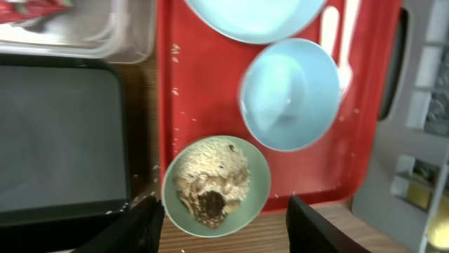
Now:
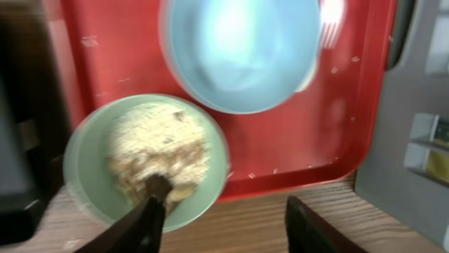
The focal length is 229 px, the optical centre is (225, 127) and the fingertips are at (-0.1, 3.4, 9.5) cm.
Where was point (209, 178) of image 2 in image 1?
[249, 196]
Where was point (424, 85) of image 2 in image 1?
[405, 134]
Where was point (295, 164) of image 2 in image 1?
[308, 188]
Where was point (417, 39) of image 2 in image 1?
[400, 102]
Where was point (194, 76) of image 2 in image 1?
[247, 120]
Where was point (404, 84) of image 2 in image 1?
[391, 132]
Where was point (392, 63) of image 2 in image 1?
[382, 115]
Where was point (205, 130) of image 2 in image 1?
[251, 159]
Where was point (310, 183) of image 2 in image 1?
[319, 202]
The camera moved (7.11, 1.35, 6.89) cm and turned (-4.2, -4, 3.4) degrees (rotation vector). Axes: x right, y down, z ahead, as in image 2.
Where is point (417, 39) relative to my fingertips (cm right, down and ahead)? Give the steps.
Same point in image 1: (400, 102)
Lens distortion: small
Corrected for the turn = (400, 102) rotated by (4.2, 4, -3.4) degrees = (427, 71)
Shift in y = 71 - 39 = 32 px
Pixels from centre = 71 - 127 = -56 px
Depth = (focal length × move down - pixels from centre × move ahead) / shift = (229 × 1.35 - (-56) × 6.89) / 32 = (309.15 - (-385.84)) / 32 = 694.99 / 32 = 21.7 cm
Right of the camera ≈ 18.5 cm
Down from the camera ≈ -8.4 cm
Offset = (right, down, depth) - fingertips = (18.5, -8.4, 21.7) - (-0.1, 3.4, 9.5) = (18.6, -11.8, 12.2) cm
Would closing now pinch that exact spot? no
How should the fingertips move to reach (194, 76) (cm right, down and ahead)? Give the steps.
Same point in image 1: (247, 120)
Lens distortion: small
Corrected for the turn = (247, 120) rotated by (4.2, 4, -3.4) degrees = (262, 101)
Shift in x = 262 - 194 = 68 px
Pixels from centre = 262 - 225 = 37 px
Depth = (focal length × move right - pixels from centre × move ahead) / shift = (229 × 7.11 - 37 × 6.89) / 68 = (1628.19 - 254.93) / 68 = 1373.26 / 68 = 20.2 cm
Right of the camera = (x - centre x) × depth / focal length = (194 - 225) × 20.2 / 229 = -2.7 cm
Down from the camera = (y - centre y) × depth / focal length = (76 - 127) × 20.2 / 229 = -4.5 cm
Offset = (right, down, depth) - fingertips = (-2.7, -4.5, 20.2) - (-0.1, 3.4, 9.5) = (-2.6, -7.9, 10.7) cm
Would closing now pinch that exact spot? no
